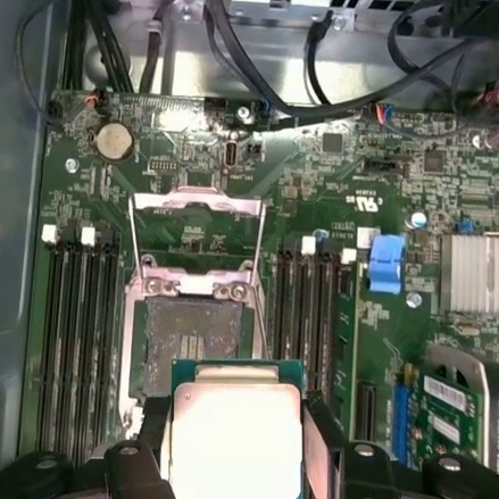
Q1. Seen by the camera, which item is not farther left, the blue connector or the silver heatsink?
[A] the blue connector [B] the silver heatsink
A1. [B] the silver heatsink

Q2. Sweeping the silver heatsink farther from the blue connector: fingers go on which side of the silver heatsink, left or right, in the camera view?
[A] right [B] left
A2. [B] left

